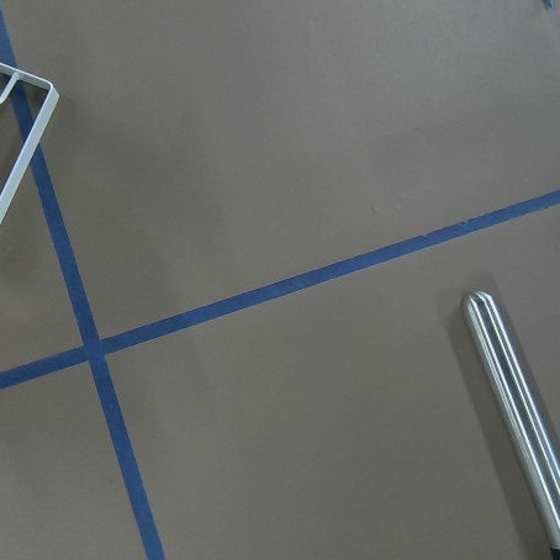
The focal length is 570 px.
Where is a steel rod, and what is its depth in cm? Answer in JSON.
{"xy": [522, 424], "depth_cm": 38.5}
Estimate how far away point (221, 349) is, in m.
0.377
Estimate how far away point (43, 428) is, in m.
0.353
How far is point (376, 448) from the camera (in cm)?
38.2
